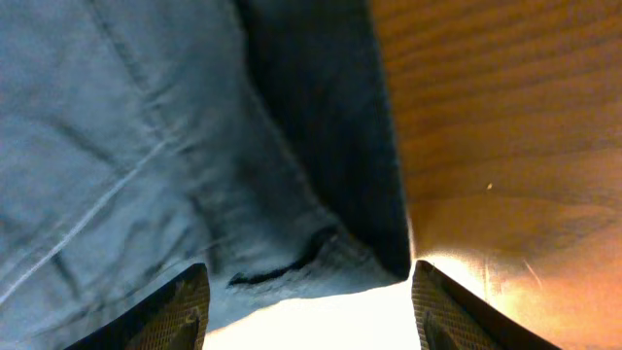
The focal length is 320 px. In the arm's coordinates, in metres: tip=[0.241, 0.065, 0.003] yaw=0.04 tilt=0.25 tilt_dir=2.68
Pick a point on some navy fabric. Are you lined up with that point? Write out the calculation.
Navy fabric: at (197, 151)
Going straight down, the gripper lands at: (316, 264)
Offset right in the picture ≈ -0.040 m
Offset up in the picture ≈ 0.038 m
Picture right, in the arm's axes = (cos(yaw), sin(yaw)) = (cos(0.04), sin(0.04)) = (0.999, 0.040)
Picture up, in the arm's axes = (-sin(yaw), cos(yaw)) = (-0.040, 0.999)
Move = offset right × picture right + offset up × picture up = -0.040 × (0.999, 0.040) + 0.038 × (-0.040, 0.999) = (-0.041, 0.036) m
Goal = tip + move = (0.241, 0.065) + (-0.041, 0.036) = (0.200, 0.101) m
Distance to move = √((-0.041)² + 0.036²) = 0.055 m
Lined up (within 0.02 m)? 0.055 ≥ 0.02, so no
